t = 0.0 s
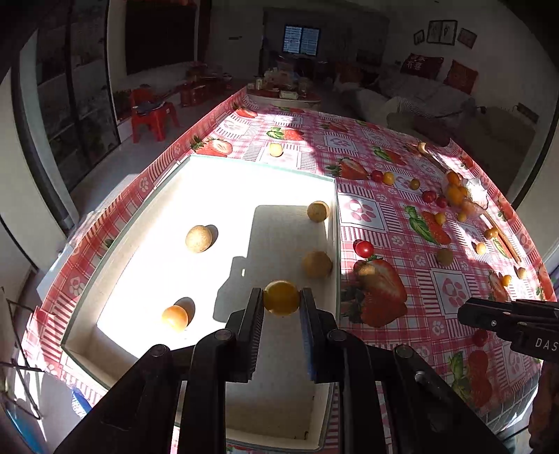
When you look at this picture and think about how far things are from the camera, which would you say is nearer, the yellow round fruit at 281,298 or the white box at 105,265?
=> the yellow round fruit
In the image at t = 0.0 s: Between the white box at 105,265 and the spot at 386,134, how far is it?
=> 74.2 cm
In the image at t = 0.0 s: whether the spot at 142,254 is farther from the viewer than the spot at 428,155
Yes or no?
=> no
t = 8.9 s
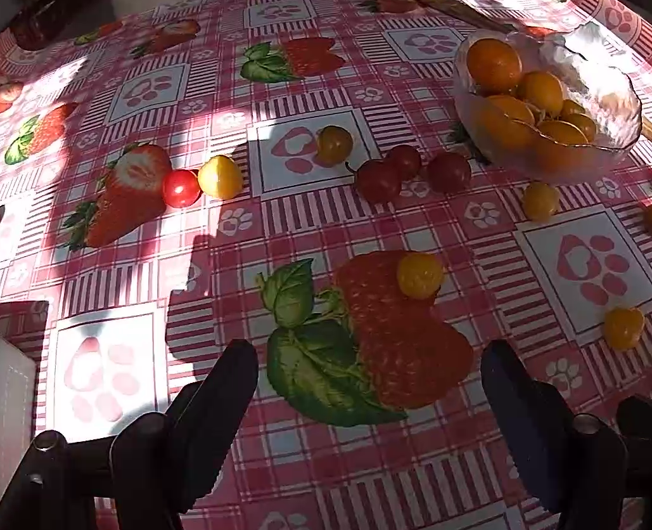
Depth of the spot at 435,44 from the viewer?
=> 29.7 cm
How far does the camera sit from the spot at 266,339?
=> 16.5 cm
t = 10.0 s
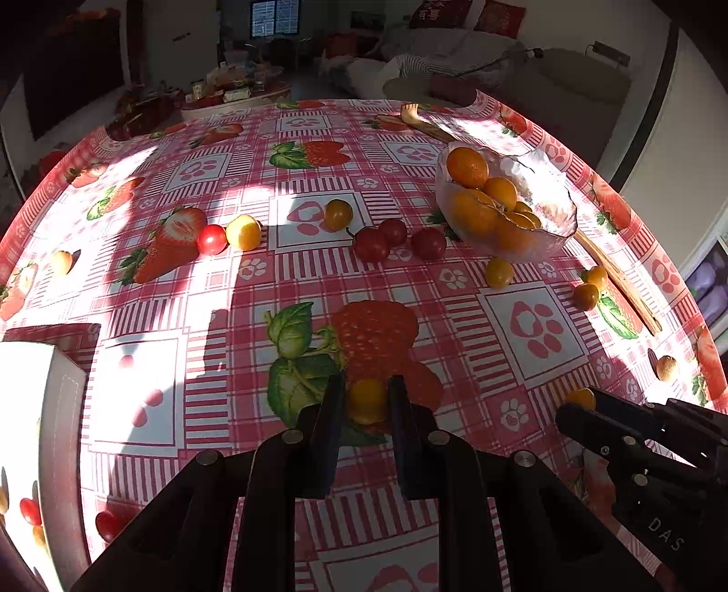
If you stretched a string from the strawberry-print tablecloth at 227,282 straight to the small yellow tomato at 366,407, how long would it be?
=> 11.3 cm
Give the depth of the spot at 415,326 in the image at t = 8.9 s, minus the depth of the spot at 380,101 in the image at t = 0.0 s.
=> -142.2 cm
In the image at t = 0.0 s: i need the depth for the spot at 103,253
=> 16.8 cm
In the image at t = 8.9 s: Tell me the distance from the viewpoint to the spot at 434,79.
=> 26.4 cm
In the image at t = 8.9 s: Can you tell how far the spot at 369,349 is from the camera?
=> 15.9 cm
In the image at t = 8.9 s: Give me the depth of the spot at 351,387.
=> 15.1 cm
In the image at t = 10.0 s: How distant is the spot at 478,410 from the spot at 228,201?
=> 23.9 cm
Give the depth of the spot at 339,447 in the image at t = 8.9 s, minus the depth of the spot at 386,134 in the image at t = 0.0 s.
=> -43.2 cm
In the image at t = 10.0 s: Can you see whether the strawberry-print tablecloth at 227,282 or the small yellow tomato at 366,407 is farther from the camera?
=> the strawberry-print tablecloth
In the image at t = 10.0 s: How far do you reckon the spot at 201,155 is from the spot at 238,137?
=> 6.1 cm
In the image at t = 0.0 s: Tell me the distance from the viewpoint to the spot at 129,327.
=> 14.2 cm
